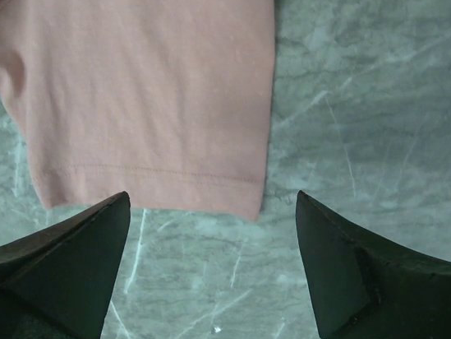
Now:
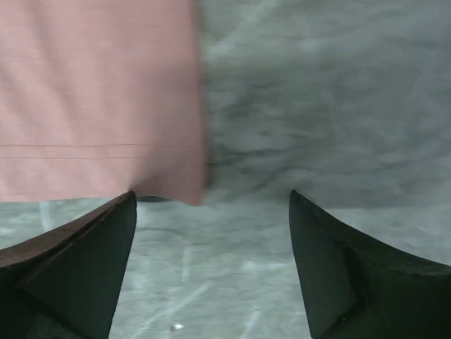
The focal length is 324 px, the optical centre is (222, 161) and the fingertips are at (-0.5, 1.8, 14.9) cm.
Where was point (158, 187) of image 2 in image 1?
[227, 207]
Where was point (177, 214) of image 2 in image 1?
[236, 229]
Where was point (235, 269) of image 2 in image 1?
[271, 280]
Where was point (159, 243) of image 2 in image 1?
[219, 251]
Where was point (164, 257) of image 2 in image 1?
[220, 263]
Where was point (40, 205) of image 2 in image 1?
[143, 211]
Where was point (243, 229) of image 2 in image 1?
[281, 247]
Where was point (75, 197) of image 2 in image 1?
[168, 207]
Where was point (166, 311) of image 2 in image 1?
[211, 313]
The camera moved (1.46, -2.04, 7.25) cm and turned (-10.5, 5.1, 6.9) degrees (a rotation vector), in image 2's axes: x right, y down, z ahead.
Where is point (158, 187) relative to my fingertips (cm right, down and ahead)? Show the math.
Same point in image 1: (227, 207)
Lens distortion: small
Corrected for the turn = (227, 207) rotated by (10.5, -5.1, -6.9) degrees = (200, 148)
Parallax in x = 200 − 158 = 42 px
Pixels from centre = 200 − 222 = -22 px
Depth = (focal length × move right − pixels from centre × move ahead) ÷ parallax = (324 × 1.46 − (-22) × 7.25) ÷ 42 = (473.04 − (-159.5)) ÷ 42 = 632.54 ÷ 42 = 15.1 cm
Right of the camera = (x − centre x) × depth ÷ focal length = (158 − 222) × 15.1 ÷ 324 = -3.0 cm
Down from the camera = (y − centre y) × depth ÷ focal length = (187 − 161) × 15.1 ÷ 324 = 1.2 cm
Offset = (right, down, depth) − fingertips = (-3.0, 1.2, 15.1) − (-0.5, 1.8, 14.9) = (-2.5, -0.6, 0.2) cm
Would closing now pinch that exact spot? maybe
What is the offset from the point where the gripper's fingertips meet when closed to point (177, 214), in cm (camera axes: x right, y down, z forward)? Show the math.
Same point in image 1: (236, 229)
Lens distortion: small
Corrected for the turn = (236, 229) rotated by (10.5, -5.1, -6.9) degrees = (212, 168)
Parallax in y = 168 − 214 = -46 px
Pixels from centre = 168 − 161 = 7 px
Depth = (focal length × move down − pixels from centre × move ahead) ÷ parallax = (324 × (-2.04) − 7 × 7.25) ÷ (-46) = (-660.96 − 50.75) ÷ (-46) = -711.71 ÷ (-46) = 15.5 cm
Right of the camera = (x − centre x) × depth ÷ focal length = (177 − 222) × 15.5 ÷ 324 = -2.2 cm
Down from the camera = (y − centre y) × depth ÷ focal length = (214 − 161) × 15.5 ÷ 324 = 2.5 cm
Offset = (right, down, depth) − fingertips = (-2.2, 2.5, 15.5) − (-0.5, 1.8, 14.9) = (-1.7, 0.7, 0.6) cm
Would closing now pinch that exact spot? yes
